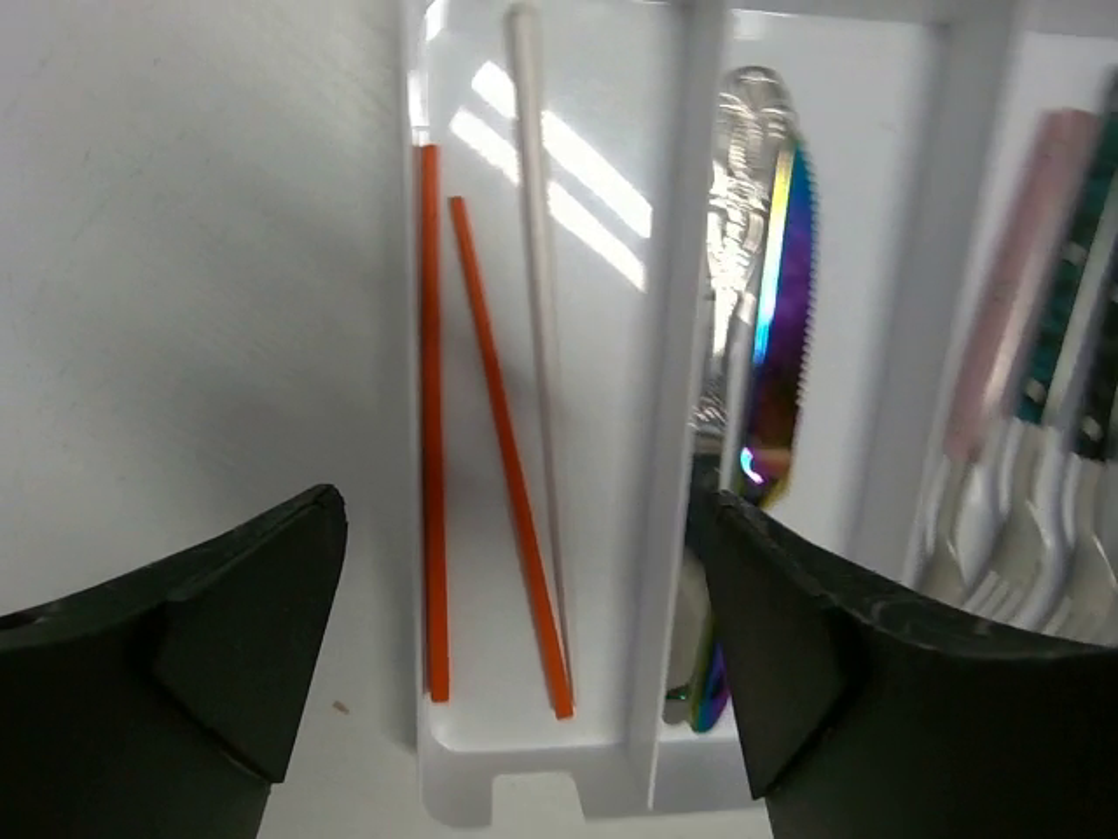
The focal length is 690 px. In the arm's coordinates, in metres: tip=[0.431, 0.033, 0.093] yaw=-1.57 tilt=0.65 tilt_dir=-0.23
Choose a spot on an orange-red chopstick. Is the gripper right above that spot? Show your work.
Orange-red chopstick: at (514, 472)
Going straight down, the gripper lands at: (488, 414)
Error right in the picture ≈ 0.009 m
Error up in the picture ≈ -0.021 m
Picture right, in the arm's axes = (cos(yaw), sin(yaw)) = (cos(-1.57), sin(-1.57)) = (0.001, -1.000)
Picture up, in the arm's axes = (-sin(yaw), cos(yaw)) = (1.000, 0.001)
Move = error right × picture right + error up × picture up = 0.009 × (0.001, -1.000) + (-0.021) × (1.000, 0.001) = (-0.021, -0.009) m
New position = tip + move = (0.431, 0.033) + (-0.021, -0.009) = (0.410, 0.024) m
Length of the move = √((-0.021)² + (-0.009)²) = 0.023 m
Lined up (within 0.02 m)? 0.023 ≥ 0.02, so no
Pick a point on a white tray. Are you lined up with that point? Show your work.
White tray: at (914, 91)
Going straight down, the gripper lands at: (488, 414)
Error right in the picture ≈ 0.136 m
Error up in the picture ≈ 0.102 m
Picture right, in the arm's axes = (cos(yaw), sin(yaw)) = (cos(-1.57), sin(-1.57)) = (0.001, -1.000)
Picture up, in the arm's axes = (-sin(yaw), cos(yaw)) = (1.000, 0.001)
Move = error right × picture right + error up × picture up = 0.136 × (0.001, -1.000) + 0.102 × (1.000, 0.001) = (0.102, -0.136) m
New position = tip + move = (0.431, 0.033) + (0.102, -0.136) = (0.533, -0.103) m
Length of the move = √(0.102² + (-0.136)²) = 0.170 m
Lined up (within 0.02 m)? 0.170 ≥ 0.02, so no
